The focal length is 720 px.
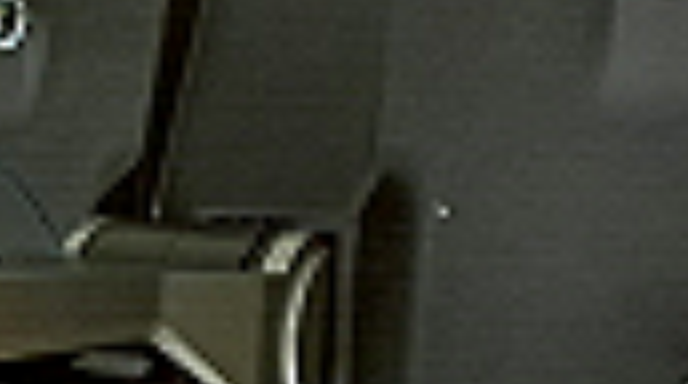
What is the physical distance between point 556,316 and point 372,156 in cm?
14.8

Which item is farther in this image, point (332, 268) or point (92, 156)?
point (92, 156)

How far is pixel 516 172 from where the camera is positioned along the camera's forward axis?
0.448 m

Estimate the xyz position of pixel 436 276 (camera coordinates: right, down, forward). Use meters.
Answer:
(0.055, 0.051, 0.446)

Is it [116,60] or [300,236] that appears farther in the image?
[116,60]

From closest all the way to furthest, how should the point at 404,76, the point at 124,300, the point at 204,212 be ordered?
the point at 124,300
the point at 404,76
the point at 204,212

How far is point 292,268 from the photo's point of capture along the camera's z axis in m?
0.395

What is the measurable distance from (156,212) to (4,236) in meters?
0.147

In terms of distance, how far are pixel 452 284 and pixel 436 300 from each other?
1.4cm

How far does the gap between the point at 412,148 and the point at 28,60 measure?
37.3cm

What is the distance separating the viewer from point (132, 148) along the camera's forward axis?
1.838 feet

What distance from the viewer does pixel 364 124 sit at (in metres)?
0.517

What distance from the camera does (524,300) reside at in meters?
0.432

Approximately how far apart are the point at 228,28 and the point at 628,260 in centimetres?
35.7

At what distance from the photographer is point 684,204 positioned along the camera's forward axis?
420 mm

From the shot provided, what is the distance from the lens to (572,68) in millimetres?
451

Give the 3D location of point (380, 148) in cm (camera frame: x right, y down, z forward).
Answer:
(2.2, -2.8, 47.3)

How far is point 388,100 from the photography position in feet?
1.571

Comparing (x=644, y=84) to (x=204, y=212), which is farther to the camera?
(x=204, y=212)

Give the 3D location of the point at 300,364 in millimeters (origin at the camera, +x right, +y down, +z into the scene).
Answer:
(-25, 95, 395)

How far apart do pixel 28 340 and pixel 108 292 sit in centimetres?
5.1

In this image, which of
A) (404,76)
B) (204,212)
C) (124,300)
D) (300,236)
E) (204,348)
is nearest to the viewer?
(124,300)

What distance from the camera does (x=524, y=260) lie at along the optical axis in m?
0.437
